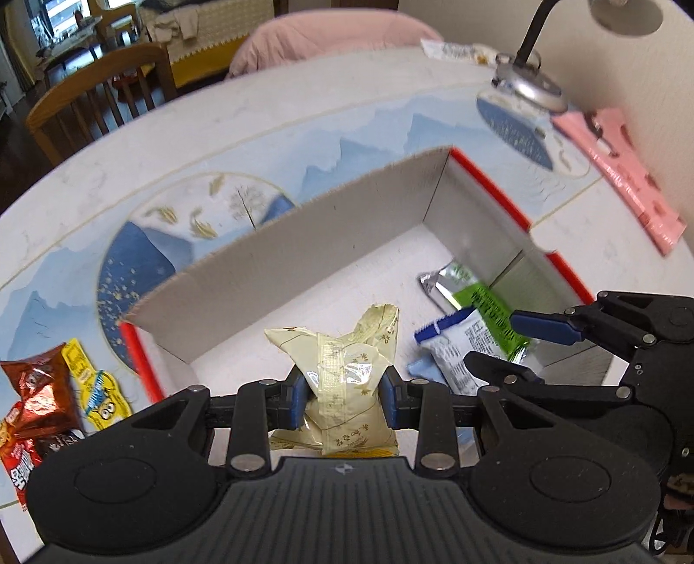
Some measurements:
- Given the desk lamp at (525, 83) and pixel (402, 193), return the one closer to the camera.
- pixel (402, 193)
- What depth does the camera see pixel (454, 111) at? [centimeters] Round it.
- 44 cm
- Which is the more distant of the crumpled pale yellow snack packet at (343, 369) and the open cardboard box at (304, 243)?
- the open cardboard box
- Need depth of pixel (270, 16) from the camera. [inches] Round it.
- 51 in
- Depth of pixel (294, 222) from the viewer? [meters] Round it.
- 0.21 m
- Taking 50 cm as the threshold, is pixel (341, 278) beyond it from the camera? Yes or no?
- no
